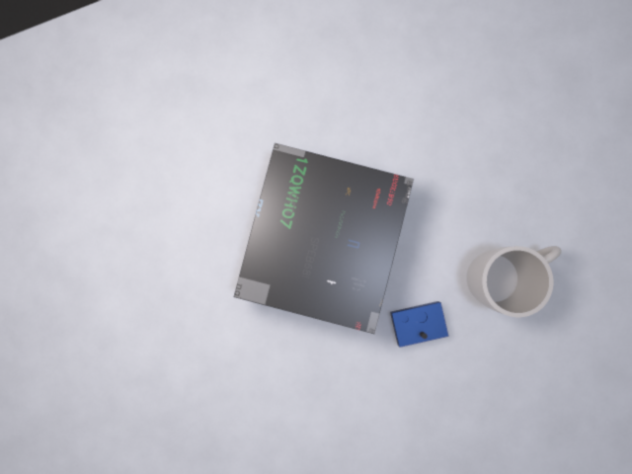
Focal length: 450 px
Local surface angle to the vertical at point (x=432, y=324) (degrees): 89
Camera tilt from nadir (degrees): 2
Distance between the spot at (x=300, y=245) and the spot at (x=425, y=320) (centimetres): 20.0
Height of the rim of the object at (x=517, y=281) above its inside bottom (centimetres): 7.1
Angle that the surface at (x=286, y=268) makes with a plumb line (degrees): 90
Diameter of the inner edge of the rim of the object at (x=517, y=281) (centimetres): 7.3
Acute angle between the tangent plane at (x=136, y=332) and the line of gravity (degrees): 90
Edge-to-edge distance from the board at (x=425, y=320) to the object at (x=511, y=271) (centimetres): 4.1
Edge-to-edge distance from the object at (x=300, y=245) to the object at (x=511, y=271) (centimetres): 10.7
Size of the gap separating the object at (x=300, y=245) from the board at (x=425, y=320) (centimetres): 2.7
